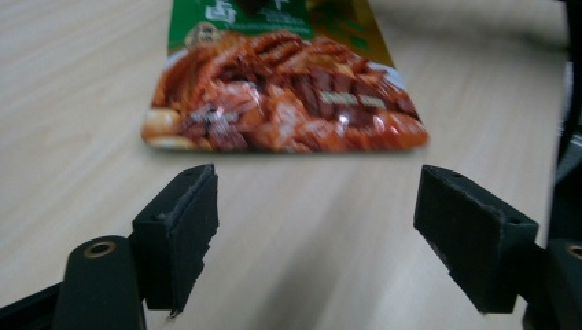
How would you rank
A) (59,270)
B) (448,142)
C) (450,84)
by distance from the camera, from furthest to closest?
(450,84), (448,142), (59,270)

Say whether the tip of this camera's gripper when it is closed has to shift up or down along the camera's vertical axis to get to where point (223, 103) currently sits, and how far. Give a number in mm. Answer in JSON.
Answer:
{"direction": "up", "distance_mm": 41}

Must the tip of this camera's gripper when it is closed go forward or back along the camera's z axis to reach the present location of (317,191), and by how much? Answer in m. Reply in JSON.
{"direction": "forward", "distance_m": 0.046}

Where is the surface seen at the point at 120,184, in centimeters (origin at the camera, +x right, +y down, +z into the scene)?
(-8.5, 1.0, 14.8)

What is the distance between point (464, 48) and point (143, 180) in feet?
0.846

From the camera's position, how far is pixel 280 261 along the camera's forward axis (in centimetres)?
13.7

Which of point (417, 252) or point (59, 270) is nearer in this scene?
point (59, 270)

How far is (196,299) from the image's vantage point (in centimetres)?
12.5

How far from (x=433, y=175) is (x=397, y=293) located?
0.241 feet

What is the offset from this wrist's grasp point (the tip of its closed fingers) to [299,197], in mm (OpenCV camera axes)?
(-5, 10, 43)

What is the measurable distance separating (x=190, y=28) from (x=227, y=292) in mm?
171

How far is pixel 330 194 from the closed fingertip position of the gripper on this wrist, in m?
0.048

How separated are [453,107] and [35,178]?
0.250 meters

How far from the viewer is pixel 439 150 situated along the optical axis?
183 millimetres

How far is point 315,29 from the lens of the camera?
21.6cm

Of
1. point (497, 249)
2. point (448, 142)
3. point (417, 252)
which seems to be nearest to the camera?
point (497, 249)

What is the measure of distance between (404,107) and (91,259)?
17.5 cm

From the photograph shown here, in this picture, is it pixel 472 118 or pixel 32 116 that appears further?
pixel 472 118

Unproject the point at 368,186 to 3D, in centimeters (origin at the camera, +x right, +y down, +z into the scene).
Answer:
(4.3, 1.2, 16.4)

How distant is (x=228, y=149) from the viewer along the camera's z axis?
16.0 centimetres

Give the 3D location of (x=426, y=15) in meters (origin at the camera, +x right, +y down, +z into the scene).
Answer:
(0.122, -0.132, 0.262)

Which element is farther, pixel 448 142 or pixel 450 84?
pixel 450 84

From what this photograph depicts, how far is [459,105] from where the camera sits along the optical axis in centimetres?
20.6

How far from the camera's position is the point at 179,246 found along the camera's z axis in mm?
68

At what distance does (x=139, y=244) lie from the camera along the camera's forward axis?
0.066m

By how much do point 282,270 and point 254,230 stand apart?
23 millimetres

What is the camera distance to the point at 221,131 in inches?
6.30
